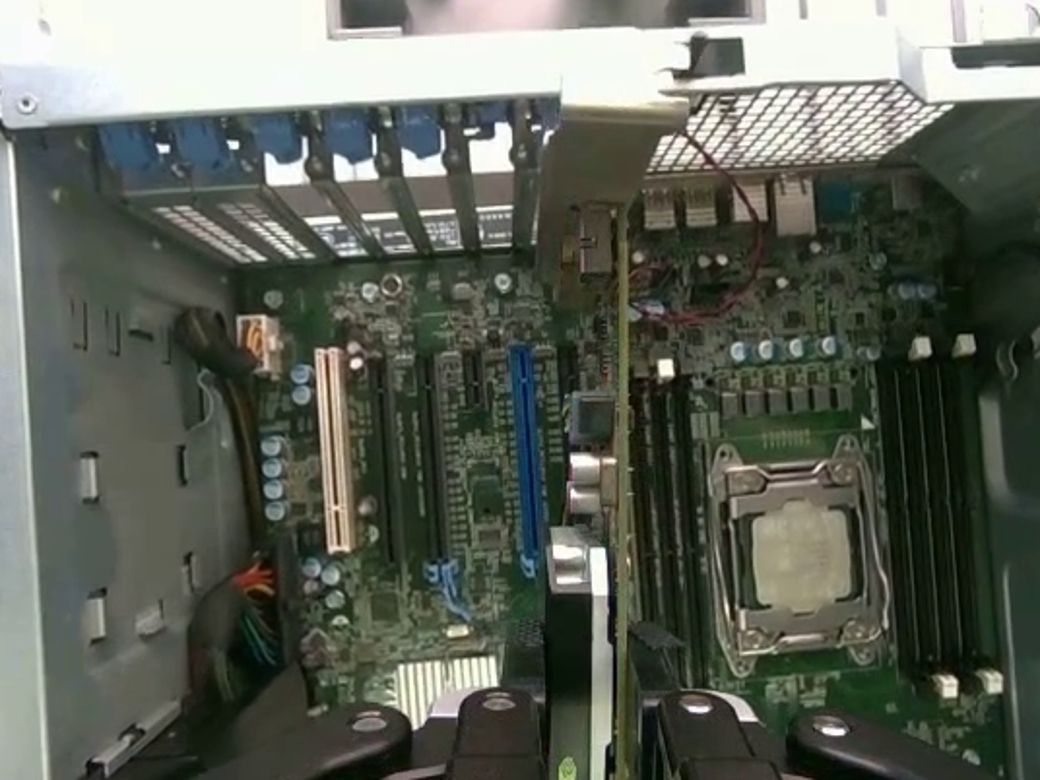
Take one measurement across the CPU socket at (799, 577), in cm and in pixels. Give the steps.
Actual size ≈ 8.2 cm
Opposite edges: (789, 462), (806, 648)
Size in pixels = √((806 − 789)² + (648 − 462)²) = 187 px
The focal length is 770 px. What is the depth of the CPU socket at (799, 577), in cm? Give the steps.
Depth = focal length × actual size / size in pixels = 770 × 8.2 / 187 = 33.8 cm
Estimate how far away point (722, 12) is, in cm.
33.0
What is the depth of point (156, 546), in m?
0.25
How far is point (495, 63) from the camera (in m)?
0.19
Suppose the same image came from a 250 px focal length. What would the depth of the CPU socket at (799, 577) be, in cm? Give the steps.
Depth = focal length × actual size / size in pixels = 250 × 8.2 / 187 = 11.0 cm
